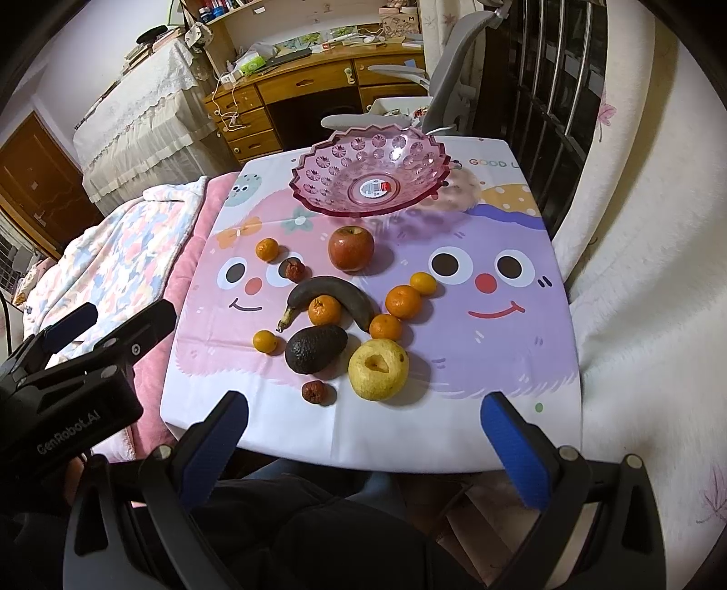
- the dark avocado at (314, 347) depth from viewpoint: 12.6 in
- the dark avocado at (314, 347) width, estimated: 2.1 in
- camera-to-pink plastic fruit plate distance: 19.6 in
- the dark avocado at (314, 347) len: 3.1 in
